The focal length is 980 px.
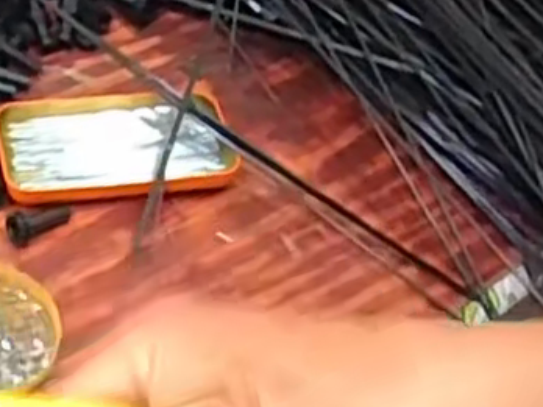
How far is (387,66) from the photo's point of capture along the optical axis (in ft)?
2.16

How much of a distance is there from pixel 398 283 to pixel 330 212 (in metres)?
0.06

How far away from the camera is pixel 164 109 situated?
648 millimetres

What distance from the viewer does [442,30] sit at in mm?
654

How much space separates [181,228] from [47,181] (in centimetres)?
8.7

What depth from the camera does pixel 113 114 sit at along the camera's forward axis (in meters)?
0.64

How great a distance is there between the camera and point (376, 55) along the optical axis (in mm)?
661

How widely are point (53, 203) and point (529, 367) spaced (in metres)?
0.39

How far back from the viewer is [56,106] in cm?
62.1

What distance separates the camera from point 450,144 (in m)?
0.64

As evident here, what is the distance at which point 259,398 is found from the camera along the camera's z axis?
0.687ft

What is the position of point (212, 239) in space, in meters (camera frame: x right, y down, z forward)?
(-0.035, 0.021, 0.588)

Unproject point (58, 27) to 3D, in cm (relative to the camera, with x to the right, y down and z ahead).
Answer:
(-14.8, -12.3, 67.6)

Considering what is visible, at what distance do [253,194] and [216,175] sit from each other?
2.7 centimetres

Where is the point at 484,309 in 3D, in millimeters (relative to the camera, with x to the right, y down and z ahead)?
(121, 62, 600)

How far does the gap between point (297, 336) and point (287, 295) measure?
35.4 cm

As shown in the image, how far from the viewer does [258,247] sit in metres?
0.60
